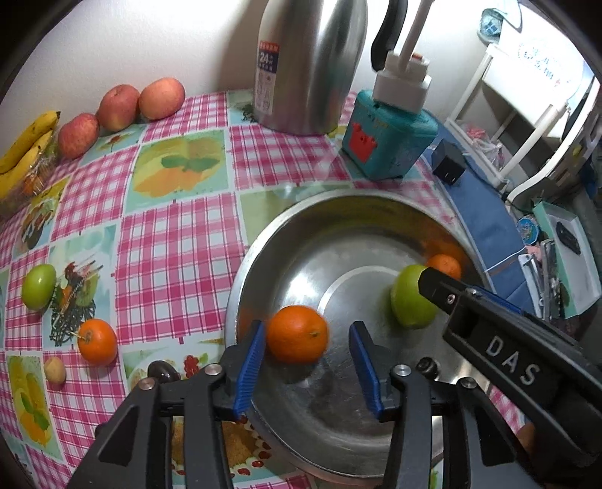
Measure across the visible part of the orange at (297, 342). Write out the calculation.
True size ≈ 3.6 cm
Edges: (297, 304), (297, 364)
Size in the image = 364 - 304 = 60 px
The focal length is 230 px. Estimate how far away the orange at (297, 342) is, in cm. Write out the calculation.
Depth = focal length * true size / size in the image = 230 * 3.6 / 60 = 13.8 cm
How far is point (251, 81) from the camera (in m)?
0.297
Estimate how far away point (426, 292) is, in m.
0.125
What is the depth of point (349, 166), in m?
0.250
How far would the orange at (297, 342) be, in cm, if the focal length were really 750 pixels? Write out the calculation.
Depth = focal length * true size / size in the image = 750 * 3.6 / 60 = 45.0 cm
